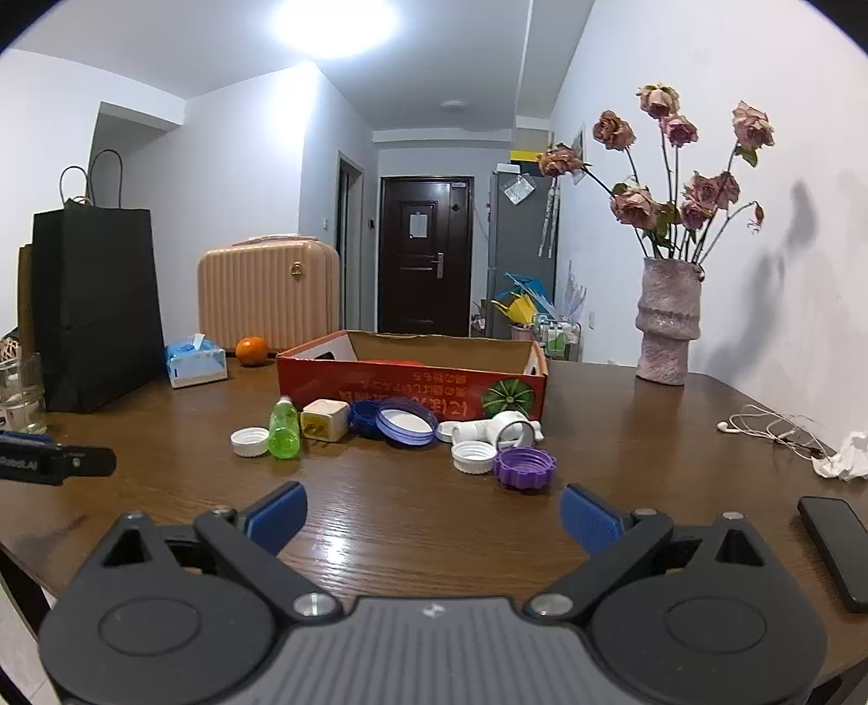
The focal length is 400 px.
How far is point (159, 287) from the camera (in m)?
2.974
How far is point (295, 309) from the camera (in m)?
0.756
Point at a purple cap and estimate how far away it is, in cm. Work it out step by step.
Pixel: (525, 468)
Edges: (493, 468), (555, 468)
Apparent span = 555 - 493 = 62 px
Real span ≈ 5.3 cm
Distance from the camera = focal length * real span / apparent span = 400 * 5.3 / 62 = 34.2 cm
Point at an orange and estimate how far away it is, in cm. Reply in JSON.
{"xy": [251, 351], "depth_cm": 70.7}
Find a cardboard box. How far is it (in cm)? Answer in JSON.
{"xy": [462, 378], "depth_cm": 44.3}
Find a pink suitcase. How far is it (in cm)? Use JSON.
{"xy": [272, 287], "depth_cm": 74.6}
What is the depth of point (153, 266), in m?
0.608
